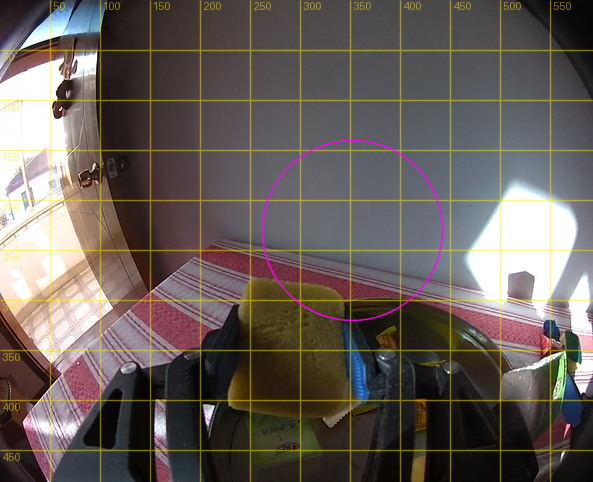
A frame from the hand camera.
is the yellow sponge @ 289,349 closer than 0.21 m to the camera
yes
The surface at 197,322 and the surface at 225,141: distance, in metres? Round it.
Just about 0.33 m.
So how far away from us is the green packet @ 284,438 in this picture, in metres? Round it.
It's 0.13 m away.
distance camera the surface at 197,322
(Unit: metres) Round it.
I'd estimate 0.29 m.
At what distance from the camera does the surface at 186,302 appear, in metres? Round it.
About 0.32 m.
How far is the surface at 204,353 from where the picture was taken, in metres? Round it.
It's roughly 0.08 m from the lens.
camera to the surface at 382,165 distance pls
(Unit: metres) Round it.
I'd say 0.30 m.
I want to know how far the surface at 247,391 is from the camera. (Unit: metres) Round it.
It's about 0.09 m away.
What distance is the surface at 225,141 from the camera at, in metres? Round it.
About 0.39 m from the camera.
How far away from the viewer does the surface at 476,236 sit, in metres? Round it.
It's about 0.27 m away.
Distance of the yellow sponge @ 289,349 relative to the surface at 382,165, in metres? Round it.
Close to 0.30 m.
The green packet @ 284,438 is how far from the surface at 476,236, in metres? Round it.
The distance is about 0.38 m.
